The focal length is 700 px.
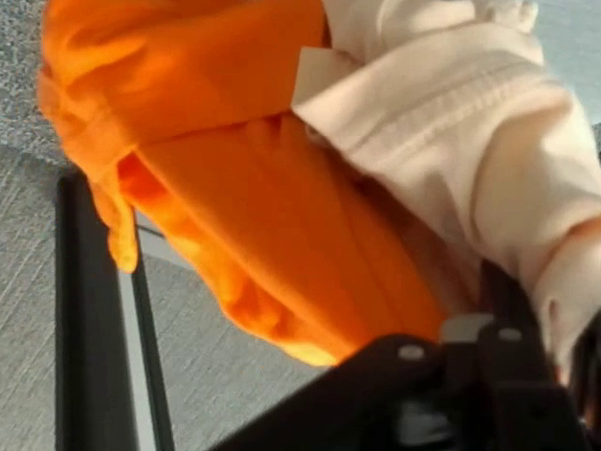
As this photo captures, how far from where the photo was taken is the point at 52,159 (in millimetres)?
1258

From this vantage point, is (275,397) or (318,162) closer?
(318,162)

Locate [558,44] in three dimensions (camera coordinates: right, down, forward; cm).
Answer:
(31.4, -22.1, 81.7)

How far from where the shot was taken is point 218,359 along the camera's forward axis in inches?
63.57

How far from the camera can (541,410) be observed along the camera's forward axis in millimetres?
95

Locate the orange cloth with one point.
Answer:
(248, 176)

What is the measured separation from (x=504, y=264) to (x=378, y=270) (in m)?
0.03

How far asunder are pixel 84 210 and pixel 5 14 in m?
0.31

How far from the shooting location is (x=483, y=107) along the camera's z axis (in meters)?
0.15

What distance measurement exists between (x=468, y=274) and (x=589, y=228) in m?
0.03

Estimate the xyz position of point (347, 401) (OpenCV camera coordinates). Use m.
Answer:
(0.007, 0.027, 0.108)

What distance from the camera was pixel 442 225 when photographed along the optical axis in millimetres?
161

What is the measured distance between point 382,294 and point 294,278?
0.067ft

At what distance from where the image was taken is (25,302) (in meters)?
1.40

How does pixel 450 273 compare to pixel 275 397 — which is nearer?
pixel 450 273

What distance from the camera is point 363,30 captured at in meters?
0.17

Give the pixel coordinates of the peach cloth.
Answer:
(458, 99)

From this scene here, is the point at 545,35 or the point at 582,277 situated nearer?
the point at 582,277

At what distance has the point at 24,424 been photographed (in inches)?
61.35
